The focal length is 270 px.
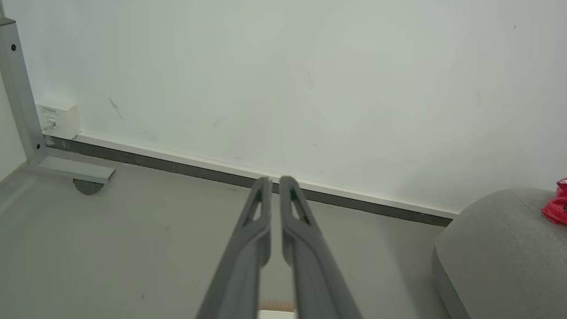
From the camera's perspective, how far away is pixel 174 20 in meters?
0.568

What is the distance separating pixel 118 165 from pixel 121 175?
0.148 ft

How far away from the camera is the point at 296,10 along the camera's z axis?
0.568 m

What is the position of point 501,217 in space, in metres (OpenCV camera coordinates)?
(0.428, 0.114, 0.535)

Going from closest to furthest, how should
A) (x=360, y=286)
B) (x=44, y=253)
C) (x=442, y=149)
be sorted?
(x=44, y=253), (x=360, y=286), (x=442, y=149)

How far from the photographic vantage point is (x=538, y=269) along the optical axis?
44.1 centimetres

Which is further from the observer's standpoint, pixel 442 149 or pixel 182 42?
pixel 442 149

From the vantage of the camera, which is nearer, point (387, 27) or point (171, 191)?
point (387, 27)

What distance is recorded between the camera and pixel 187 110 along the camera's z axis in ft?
2.242

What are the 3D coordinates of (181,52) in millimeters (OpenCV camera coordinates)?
(-233, -246, 605)

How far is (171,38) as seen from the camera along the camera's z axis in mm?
587

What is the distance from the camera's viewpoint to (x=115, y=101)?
0.662 m

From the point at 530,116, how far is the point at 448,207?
1.122 feet

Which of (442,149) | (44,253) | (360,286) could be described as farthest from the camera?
(442,149)

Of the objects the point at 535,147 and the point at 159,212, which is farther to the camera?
the point at 535,147

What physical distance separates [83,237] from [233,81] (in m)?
0.484

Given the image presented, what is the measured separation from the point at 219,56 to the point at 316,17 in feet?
0.749

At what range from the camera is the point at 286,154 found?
764 millimetres

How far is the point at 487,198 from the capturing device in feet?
1.939

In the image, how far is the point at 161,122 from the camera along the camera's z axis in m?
0.699

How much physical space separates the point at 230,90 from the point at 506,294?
27.19 inches

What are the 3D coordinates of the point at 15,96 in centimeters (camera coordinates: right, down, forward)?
(-52.8, -12.4, 48.4)

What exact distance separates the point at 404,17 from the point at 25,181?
96.3 centimetres
